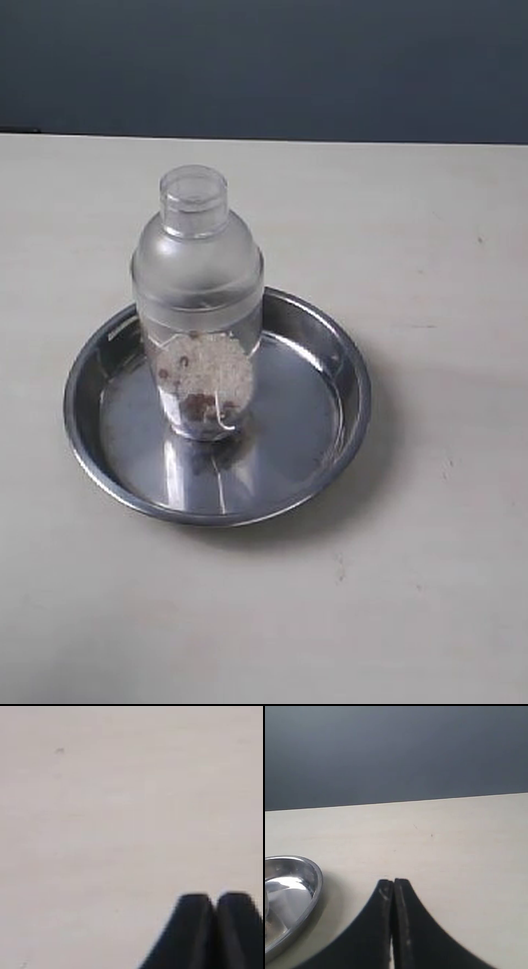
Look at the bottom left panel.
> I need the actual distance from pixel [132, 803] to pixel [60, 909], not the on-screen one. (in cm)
Best guess: 10cm.
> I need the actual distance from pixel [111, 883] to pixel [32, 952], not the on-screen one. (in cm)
Best guess: 6cm.
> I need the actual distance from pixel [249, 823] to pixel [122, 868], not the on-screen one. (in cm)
Best guess: 9cm.
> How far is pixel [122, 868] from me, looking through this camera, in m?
That's 0.40m.
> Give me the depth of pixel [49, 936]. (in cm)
Estimated at 36cm.
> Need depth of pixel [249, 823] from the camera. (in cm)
It's 42cm away.
